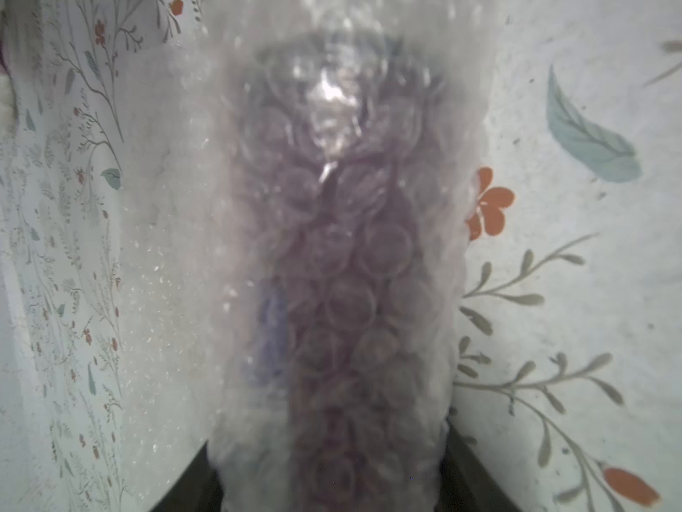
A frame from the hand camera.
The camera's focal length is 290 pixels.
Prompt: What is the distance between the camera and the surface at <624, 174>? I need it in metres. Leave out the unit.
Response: 0.068

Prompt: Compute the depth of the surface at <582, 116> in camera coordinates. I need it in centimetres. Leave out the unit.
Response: 7.1

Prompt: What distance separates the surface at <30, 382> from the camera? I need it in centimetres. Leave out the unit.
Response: 41.3

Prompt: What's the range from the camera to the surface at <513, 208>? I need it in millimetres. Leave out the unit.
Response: 81

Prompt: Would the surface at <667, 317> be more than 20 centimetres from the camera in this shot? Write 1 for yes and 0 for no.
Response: 0

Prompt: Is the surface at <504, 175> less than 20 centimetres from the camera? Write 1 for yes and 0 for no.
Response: 1

